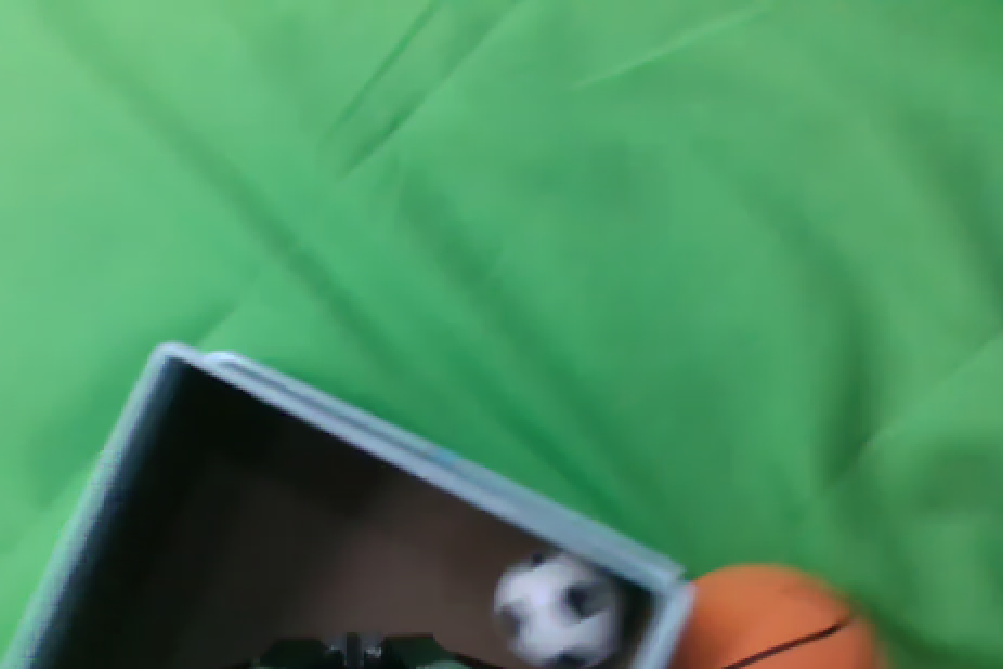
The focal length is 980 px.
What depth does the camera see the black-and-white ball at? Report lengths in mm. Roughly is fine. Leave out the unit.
268
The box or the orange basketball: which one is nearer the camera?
orange basketball
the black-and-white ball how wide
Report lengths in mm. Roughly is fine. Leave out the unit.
36
